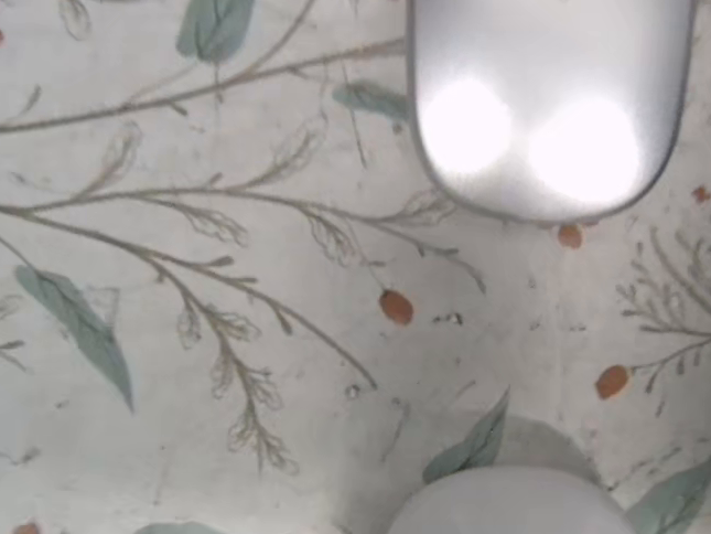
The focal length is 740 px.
So how far away from us is the spot at pixel (271, 78) in this picture? (Unit: cm)
The distance from the camera to the spot at pixel (271, 78) is 16.7 cm.
For the spot at pixel (4, 254) and the spot at pixel (636, 532), whose distance to the camera is larger?
Of the spot at pixel (4, 254) and the spot at pixel (636, 532), the one with the larger depth is the spot at pixel (4, 254).
Find the distance between the spot at pixel (278, 166) and the camera. (Unit: cm)
Relative to the camera, the spot at pixel (278, 166) sits at a depth of 16.6 cm.
How far back from the lens is the spot at pixel (604, 430)? (Unit: cm)
Looking through the camera, the spot at pixel (604, 430) is about 15.4 cm away.
Need depth of the spot at pixel (596, 259) from the camera. (Unit: cm)
The picture puts the spot at pixel (596, 259) at a depth of 15.8 cm.
Could you estimate how far the spot at pixel (487, 224) is from the camera? (Unit: cm)
The camera depth at the spot at pixel (487, 224) is 16.1 cm.
